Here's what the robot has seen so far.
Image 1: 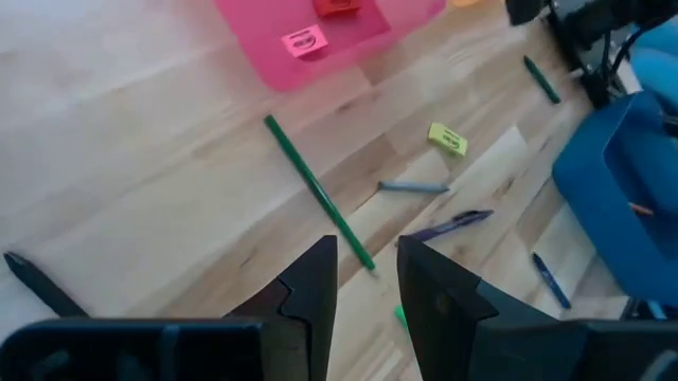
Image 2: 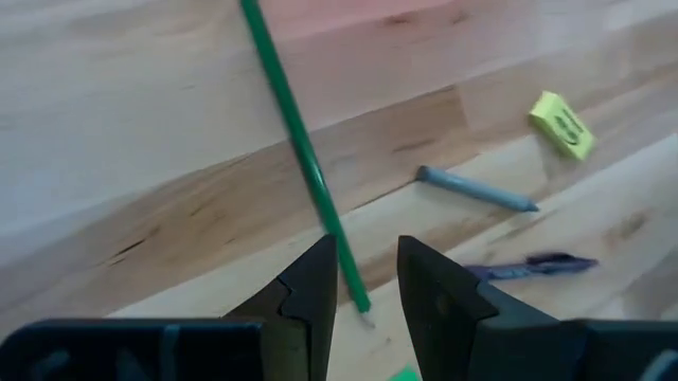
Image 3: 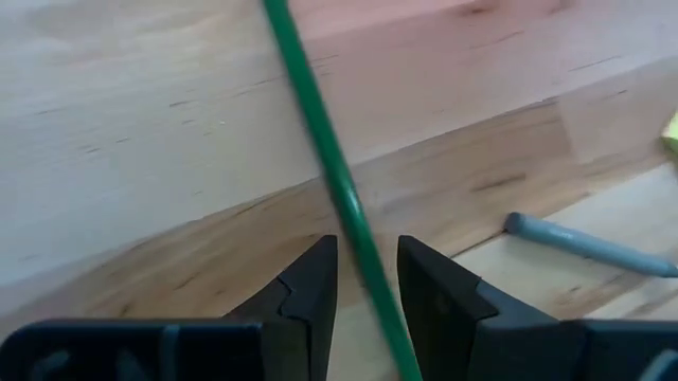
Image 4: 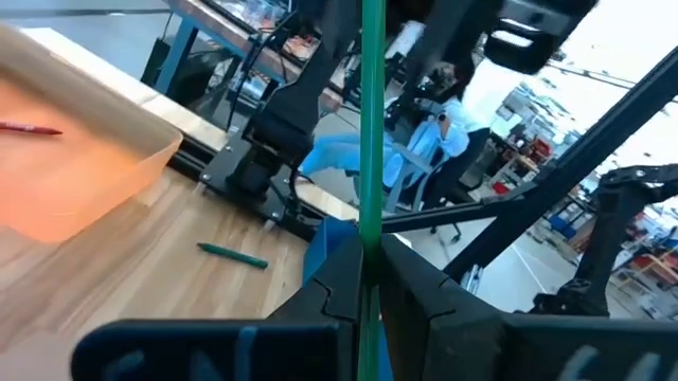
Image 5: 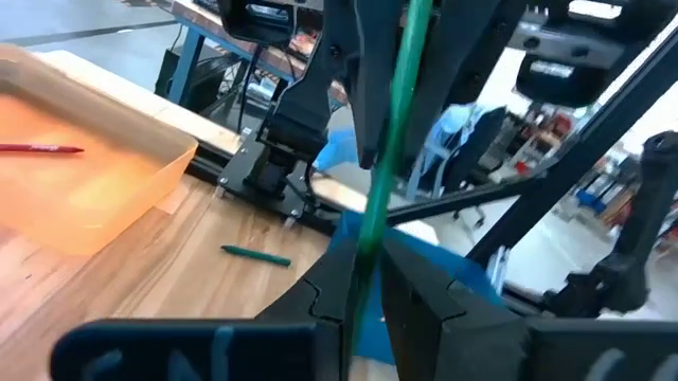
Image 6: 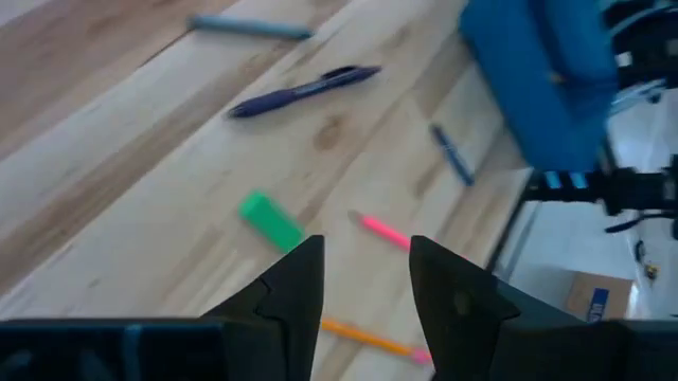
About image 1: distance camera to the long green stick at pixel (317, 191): 12 in.
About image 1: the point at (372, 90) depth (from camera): 14 in.
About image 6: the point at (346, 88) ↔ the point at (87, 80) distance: 7 in.
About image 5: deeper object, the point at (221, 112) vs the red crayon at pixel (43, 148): The point at (221, 112).
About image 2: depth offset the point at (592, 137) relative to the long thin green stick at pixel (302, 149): 3 in.
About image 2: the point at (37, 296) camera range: 5 in.
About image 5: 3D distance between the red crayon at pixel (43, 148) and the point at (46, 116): 3 in.
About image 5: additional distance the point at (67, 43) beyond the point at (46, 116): 68 in.
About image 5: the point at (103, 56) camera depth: 90 in.
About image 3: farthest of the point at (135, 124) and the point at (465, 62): The point at (465, 62).
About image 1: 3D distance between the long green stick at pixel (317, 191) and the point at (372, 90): 5 in.
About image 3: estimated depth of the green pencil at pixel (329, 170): 4 in.
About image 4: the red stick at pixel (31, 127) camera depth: 16 in.
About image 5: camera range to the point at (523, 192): 19 in.
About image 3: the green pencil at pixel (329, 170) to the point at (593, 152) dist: 4 in.
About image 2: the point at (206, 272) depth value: 6 in.
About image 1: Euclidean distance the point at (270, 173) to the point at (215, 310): 4 in.
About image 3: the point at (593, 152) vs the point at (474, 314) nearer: The point at (474, 314).
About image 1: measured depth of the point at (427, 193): 14 in.
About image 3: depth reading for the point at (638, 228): 6 in.
